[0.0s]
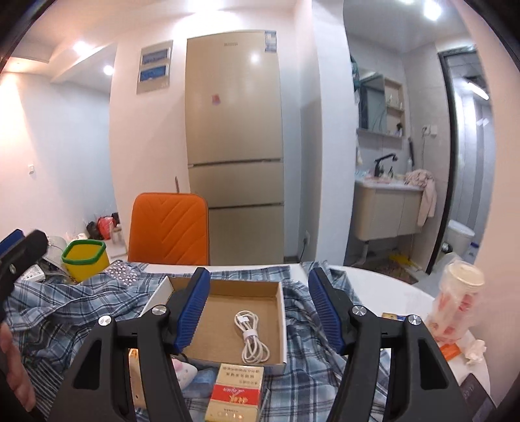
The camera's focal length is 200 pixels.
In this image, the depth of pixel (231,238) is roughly 116 centimeters.
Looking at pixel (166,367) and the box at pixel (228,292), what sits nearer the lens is pixel (166,367).
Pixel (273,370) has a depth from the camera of 21 centimeters.
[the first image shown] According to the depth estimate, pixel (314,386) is 19 centimeters from the camera.
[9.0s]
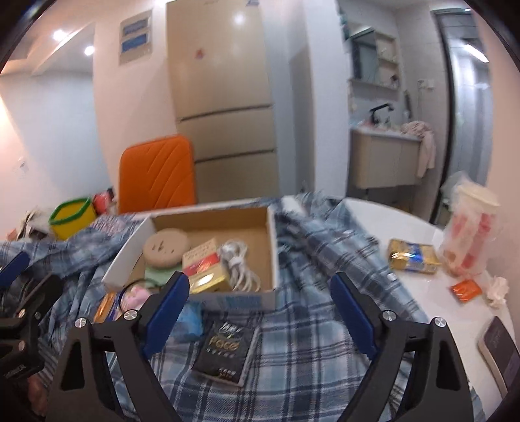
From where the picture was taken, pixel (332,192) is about 127 centimeters away.
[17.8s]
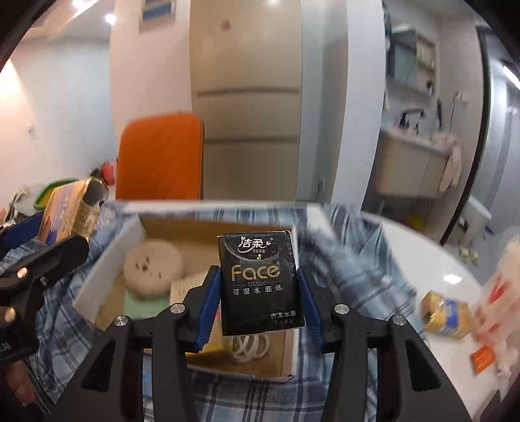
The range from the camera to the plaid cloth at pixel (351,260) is 22 centimeters.
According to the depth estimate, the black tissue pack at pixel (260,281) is 11 centimeters from the camera.
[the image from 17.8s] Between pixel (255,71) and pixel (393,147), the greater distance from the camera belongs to pixel (393,147).
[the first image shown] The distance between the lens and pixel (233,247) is 118 centimeters.
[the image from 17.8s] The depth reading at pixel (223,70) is 70 centimeters.
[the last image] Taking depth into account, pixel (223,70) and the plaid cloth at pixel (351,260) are 91 centimeters apart.
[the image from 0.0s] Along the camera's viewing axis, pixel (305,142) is 138 centimeters out.
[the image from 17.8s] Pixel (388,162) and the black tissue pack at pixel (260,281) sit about 129 centimeters from each other.
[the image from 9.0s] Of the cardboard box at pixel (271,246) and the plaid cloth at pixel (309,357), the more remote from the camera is the cardboard box.
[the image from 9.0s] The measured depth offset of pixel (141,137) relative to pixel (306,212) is 92 centimeters.
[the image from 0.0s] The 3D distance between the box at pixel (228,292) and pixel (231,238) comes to 78 centimeters.
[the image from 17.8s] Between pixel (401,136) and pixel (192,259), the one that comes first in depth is pixel (192,259).
